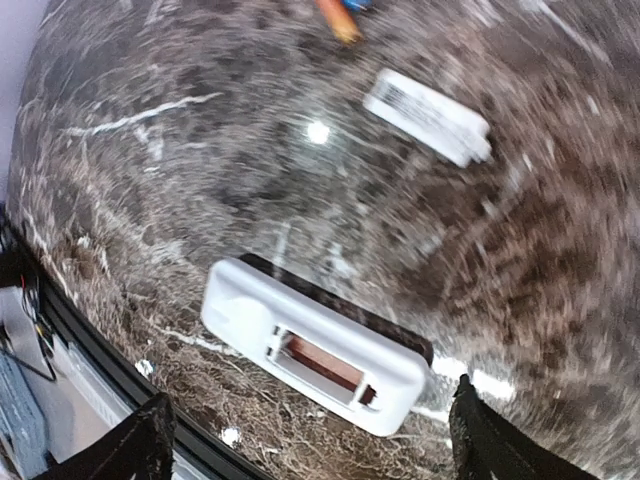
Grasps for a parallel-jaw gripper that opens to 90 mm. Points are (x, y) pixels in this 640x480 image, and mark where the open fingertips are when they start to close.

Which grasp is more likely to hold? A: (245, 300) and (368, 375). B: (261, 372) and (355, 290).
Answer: B

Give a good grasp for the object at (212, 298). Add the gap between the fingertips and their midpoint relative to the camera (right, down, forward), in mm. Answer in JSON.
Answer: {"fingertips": [[288, 389], [327, 284]], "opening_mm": 70, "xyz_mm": [-2, 54, 179]}

